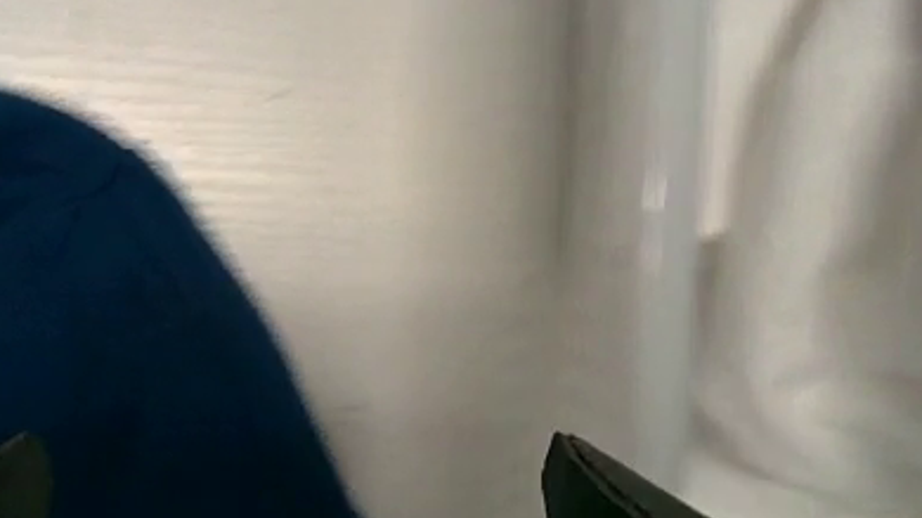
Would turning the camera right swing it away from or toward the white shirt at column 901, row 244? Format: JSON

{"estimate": "toward"}

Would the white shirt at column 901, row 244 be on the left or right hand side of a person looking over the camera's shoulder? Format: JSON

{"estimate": "right"}

